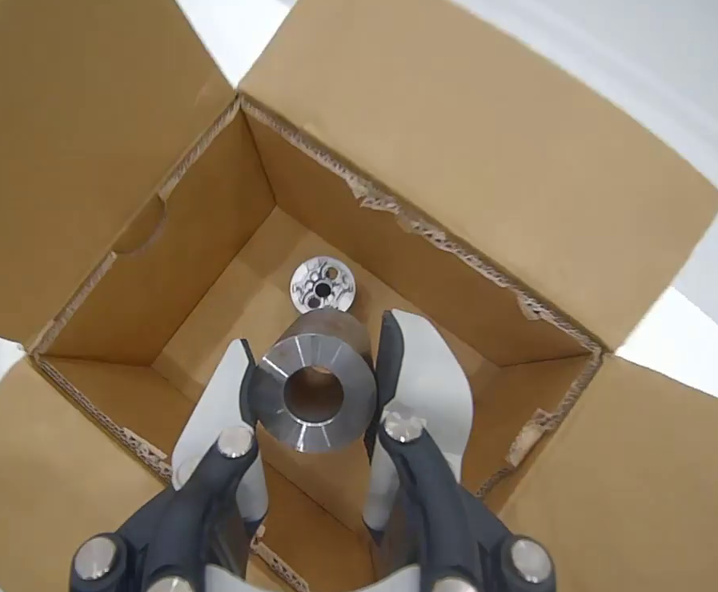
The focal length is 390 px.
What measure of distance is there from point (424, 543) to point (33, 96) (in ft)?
0.84

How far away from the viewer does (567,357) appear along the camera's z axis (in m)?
0.28

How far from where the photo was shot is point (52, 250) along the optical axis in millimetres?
224

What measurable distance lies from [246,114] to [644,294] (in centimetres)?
29.1

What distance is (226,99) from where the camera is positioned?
10.71 inches

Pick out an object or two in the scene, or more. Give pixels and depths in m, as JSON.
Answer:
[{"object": "hollow metal cylinder", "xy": [314, 395], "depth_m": 0.111}, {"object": "open box", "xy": [437, 142], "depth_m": 0.257}, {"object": "drilled disc", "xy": [322, 290], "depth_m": 0.355}]

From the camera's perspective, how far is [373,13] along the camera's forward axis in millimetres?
267

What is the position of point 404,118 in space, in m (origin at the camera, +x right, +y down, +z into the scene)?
(0.029, -0.115, 0.260)

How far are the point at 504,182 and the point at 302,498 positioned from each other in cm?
31.2

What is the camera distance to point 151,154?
246 mm

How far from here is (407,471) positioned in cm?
7.9

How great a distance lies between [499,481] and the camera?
0.811ft

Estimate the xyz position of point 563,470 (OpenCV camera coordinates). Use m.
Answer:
(0.118, 0.102, 0.222)

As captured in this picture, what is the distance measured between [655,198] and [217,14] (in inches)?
20.58

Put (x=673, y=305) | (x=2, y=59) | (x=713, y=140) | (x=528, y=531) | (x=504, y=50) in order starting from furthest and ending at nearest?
(x=713, y=140) → (x=673, y=305) → (x=504, y=50) → (x=528, y=531) → (x=2, y=59)

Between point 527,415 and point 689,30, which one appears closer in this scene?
point 527,415

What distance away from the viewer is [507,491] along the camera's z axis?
23.0 centimetres

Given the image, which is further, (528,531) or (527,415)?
(527,415)
